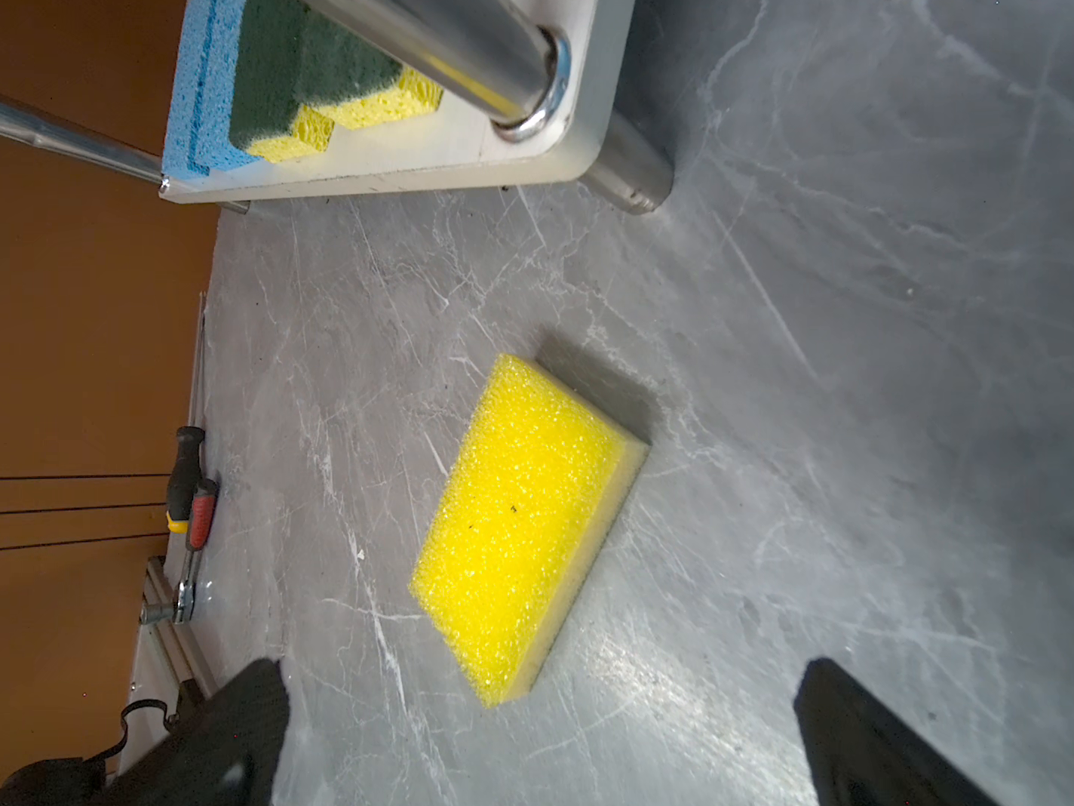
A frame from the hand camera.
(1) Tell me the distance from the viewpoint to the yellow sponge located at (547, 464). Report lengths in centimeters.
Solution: 18.5 centimeters
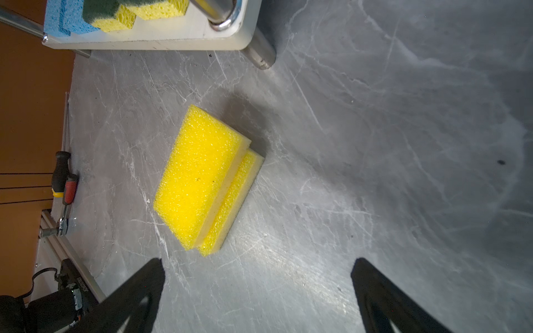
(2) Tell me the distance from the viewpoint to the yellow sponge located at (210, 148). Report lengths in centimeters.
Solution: 16.7 centimeters
